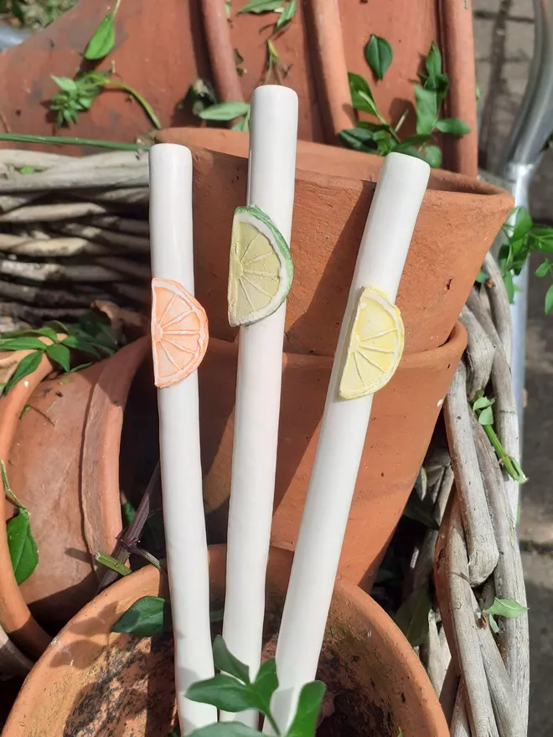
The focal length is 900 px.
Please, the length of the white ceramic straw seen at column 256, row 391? 18.8 cm
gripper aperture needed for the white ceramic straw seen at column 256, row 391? 1.2 cm
